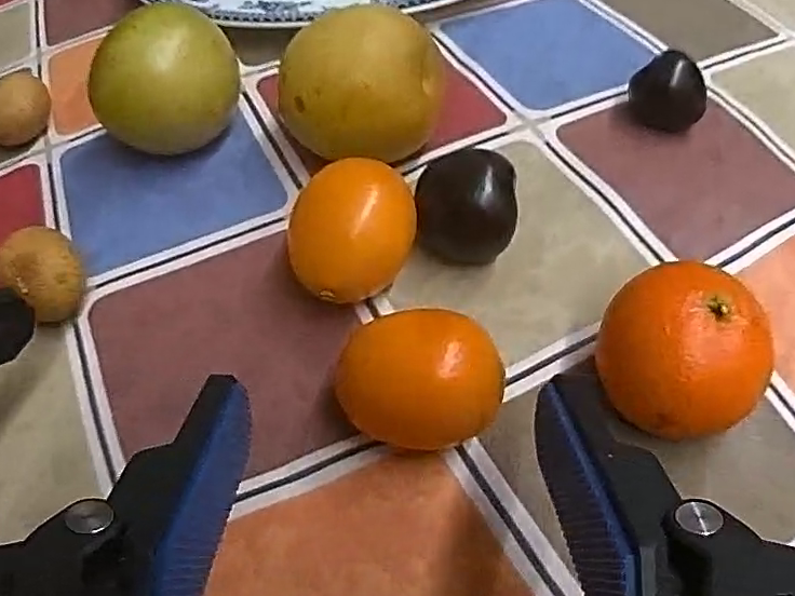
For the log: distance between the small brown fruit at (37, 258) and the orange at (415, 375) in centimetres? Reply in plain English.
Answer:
The distance is about 10.3 cm.
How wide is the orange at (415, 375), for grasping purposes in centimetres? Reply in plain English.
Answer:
About 3.5 cm, judging by the image.
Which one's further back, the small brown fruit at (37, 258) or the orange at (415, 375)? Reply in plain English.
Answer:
The small brown fruit is further away.
